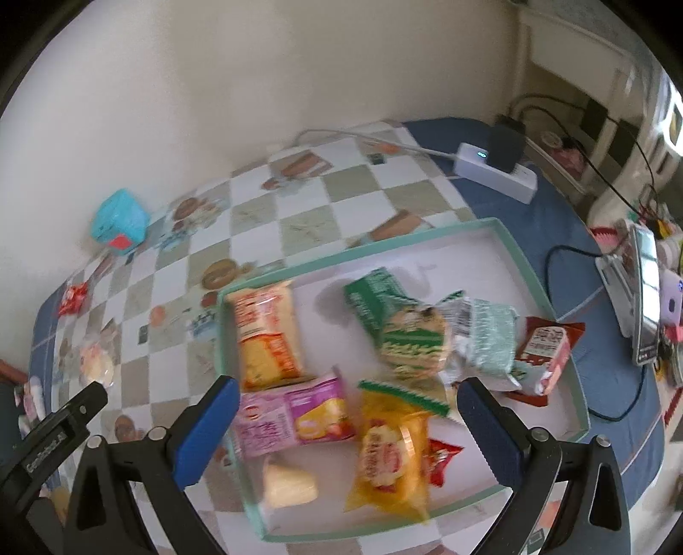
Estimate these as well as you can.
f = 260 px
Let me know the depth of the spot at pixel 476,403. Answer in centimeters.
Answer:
8.4 centimeters.
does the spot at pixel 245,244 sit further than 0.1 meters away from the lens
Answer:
Yes.
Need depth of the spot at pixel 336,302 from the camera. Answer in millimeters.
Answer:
244 millimeters.
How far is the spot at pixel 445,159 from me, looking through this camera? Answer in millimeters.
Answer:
318 millimeters.
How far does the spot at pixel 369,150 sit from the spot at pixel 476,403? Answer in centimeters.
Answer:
36.2 centimeters.
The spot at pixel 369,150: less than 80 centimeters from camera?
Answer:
Yes.
